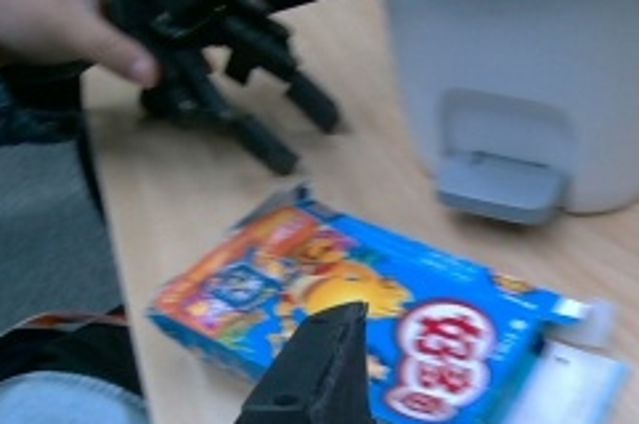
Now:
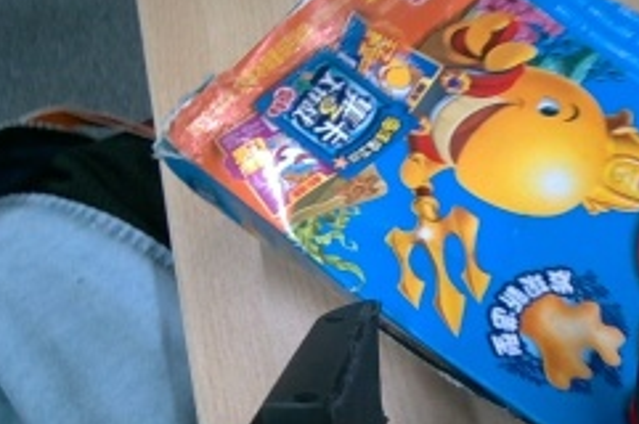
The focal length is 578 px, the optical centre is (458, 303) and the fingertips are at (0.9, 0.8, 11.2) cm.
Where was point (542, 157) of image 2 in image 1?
[347, 297]
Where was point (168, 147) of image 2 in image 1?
[152, 310]
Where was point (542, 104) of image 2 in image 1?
[348, 276]
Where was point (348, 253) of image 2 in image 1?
[248, 345]
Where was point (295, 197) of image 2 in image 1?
[221, 324]
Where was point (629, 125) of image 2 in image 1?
[392, 280]
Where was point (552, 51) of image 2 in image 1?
[353, 253]
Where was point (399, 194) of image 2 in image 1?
[274, 319]
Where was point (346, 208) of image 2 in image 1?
[247, 326]
